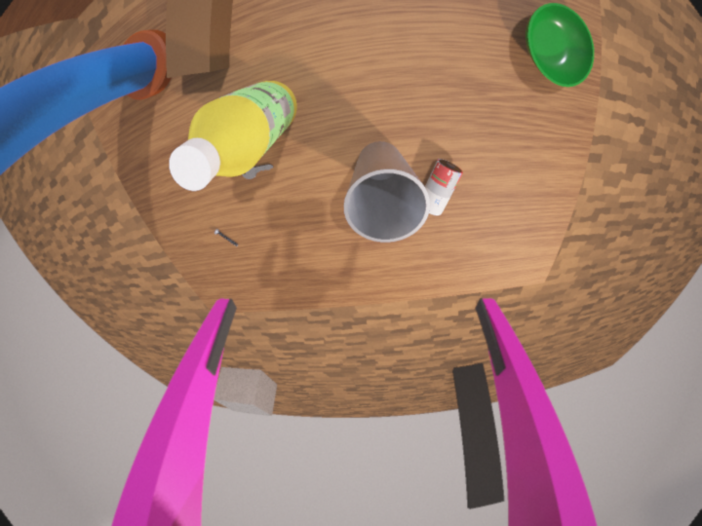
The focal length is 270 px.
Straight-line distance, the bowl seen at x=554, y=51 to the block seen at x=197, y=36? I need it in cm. 37.2cm
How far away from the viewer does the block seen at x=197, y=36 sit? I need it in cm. 15.3cm
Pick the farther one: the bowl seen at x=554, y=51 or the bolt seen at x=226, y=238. The bolt
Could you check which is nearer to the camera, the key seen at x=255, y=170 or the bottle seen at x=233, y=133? The bottle
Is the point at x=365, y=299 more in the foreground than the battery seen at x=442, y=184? No
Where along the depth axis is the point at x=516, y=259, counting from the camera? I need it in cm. 39.6cm
